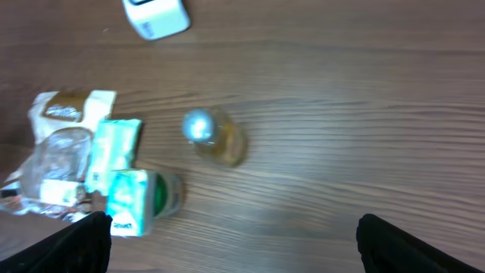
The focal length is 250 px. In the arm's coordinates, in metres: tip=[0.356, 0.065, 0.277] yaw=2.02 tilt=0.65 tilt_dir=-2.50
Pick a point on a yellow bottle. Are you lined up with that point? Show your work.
Yellow bottle: pixel (216, 136)
Spot straight below the gripper: (267, 197)
Error right in the image ≈ -0.044 m
Error up in the image ≈ 0.065 m
Image right, in the arm's axes = (cos(yaw), sin(yaw)) = (cos(2.02), sin(2.02)) = (-0.434, 0.901)
Image up, in the arm's axes = (-sin(yaw), cos(yaw)) = (-0.901, -0.434)
Move = error right * image right + error up * image up = -0.044 * (-0.434, 0.901) + 0.065 * (-0.901, -0.434) = (-0.039, -0.068) m
New position = tip + move = (0.356, 0.065) + (-0.039, -0.068) = (0.317, -0.003) m
Length of the move = sqrt((-0.039)^2 + (-0.068)^2) = 0.078 m
Lined up (within 0.02 m)? 0.078 >= 0.02, so no
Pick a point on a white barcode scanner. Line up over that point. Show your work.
White barcode scanner: pixel (159, 19)
Spot straight below the gripper: (267, 197)
Error right in the image ≈ -0.171 m
Error up in the image ≈ 0.285 m
Image right, in the arm's axes = (cos(yaw), sin(yaw)) = (cos(2.02), sin(2.02)) = (-0.434, 0.901)
Image up, in the arm's axes = (-sin(yaw), cos(yaw)) = (-0.901, -0.434)
Move = error right * image right + error up * image up = -0.171 * (-0.434, 0.901) + 0.285 * (-0.901, -0.434) = (-0.183, -0.278) m
New position = tip + move = (0.356, 0.065) + (-0.183, -0.278) = (0.173, -0.213) m
Length of the move = sqrt((-0.183)^2 + (-0.278)^2) = 0.333 m
Lined up before moving (within 0.02 m)? 0.333 >= 0.02, so no
